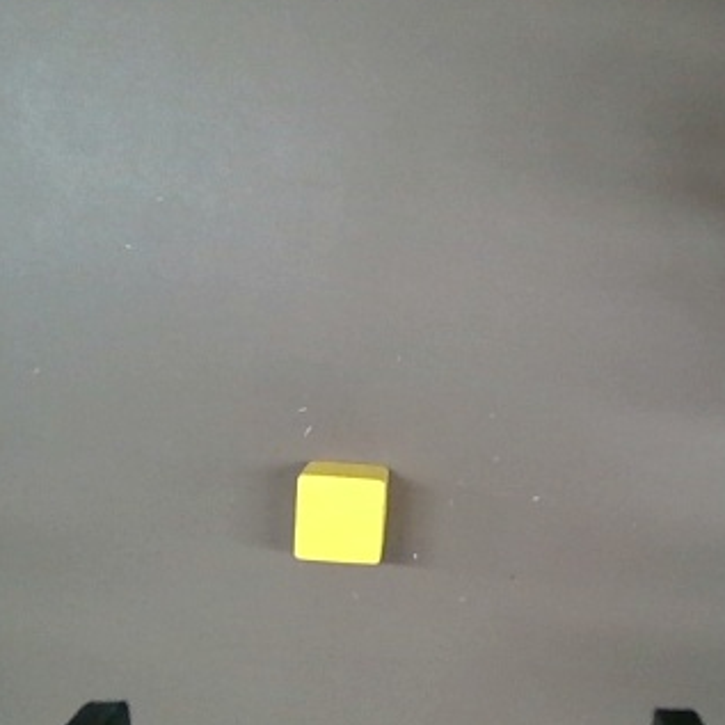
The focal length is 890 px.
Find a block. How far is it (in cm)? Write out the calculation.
Pixel: (339, 515)
Endpoints: (339, 564), (344, 464)
Size in pixels = √((344 − 339)² + (564 − 464)²) = 100 px
Actual size ≈ 5.6 cm
Distance from the camera = focal length × actual size ÷ size in pixels = 890 × 5.6 ÷ 100 = 49.8 cm
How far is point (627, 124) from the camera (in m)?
0.524
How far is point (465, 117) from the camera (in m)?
0.523
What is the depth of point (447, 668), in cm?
55.8
